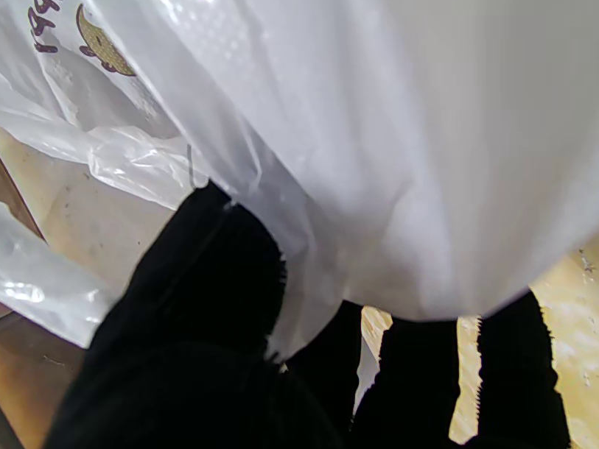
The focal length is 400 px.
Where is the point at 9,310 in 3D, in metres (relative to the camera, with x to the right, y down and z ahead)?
(-0.355, 0.106, 0.476)

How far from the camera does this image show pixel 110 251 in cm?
51.4

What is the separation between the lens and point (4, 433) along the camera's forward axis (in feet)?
1.474

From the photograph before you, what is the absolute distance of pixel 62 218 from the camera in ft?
1.626

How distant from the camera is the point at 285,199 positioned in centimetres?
8.1

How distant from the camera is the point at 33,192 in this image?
491 millimetres

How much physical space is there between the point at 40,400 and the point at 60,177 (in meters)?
0.275

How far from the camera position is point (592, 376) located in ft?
0.686

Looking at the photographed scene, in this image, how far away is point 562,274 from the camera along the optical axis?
0.636 feet

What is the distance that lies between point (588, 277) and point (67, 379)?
1.790 feet

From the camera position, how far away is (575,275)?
0.615ft

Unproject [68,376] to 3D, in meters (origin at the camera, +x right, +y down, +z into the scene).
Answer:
(-0.289, 0.190, 0.491)

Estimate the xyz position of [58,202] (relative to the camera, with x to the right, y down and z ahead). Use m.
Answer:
(-0.305, -0.028, 0.494)

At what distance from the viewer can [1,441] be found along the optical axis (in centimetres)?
44.5
